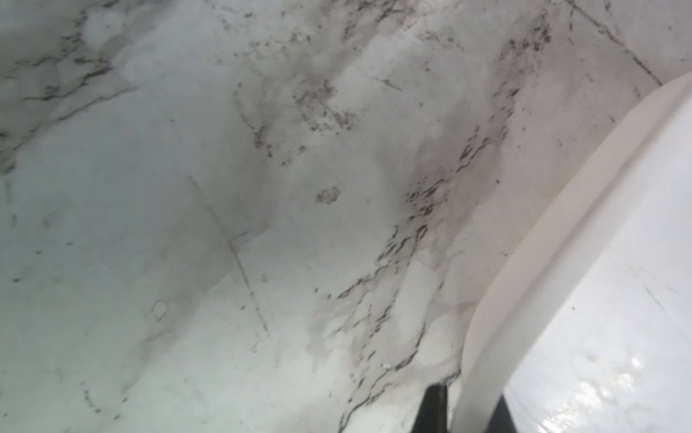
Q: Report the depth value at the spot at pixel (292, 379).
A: 14.3 cm
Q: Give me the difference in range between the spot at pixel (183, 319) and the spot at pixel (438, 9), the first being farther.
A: 2.7 cm
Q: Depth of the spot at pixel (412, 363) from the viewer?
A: 13.6 cm
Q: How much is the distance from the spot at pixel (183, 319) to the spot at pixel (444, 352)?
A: 7.9 cm
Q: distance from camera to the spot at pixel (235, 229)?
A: 13.9 cm
